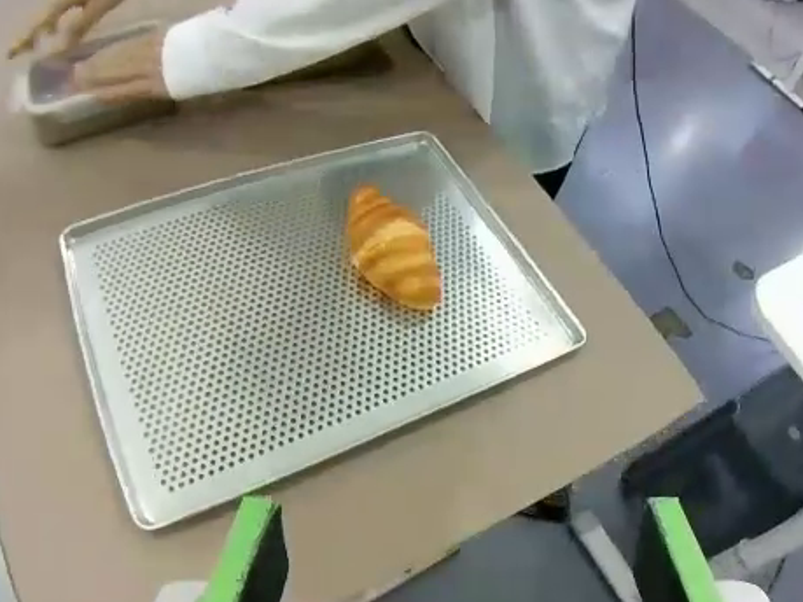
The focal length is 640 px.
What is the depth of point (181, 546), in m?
0.402
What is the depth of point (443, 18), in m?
0.724
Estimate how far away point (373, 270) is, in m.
0.540
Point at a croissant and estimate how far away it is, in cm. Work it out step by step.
Location: (387, 238)
Edge pixels: (365, 278), (421, 222)
Size in the image = √((421 - 365)² + (278 - 222)²) = 79 px
Physical size ≈ 6.9 cm
Distance from the camera = focal length × physical size / size in the image = 640 × 6.9 / 79 = 55.9 cm
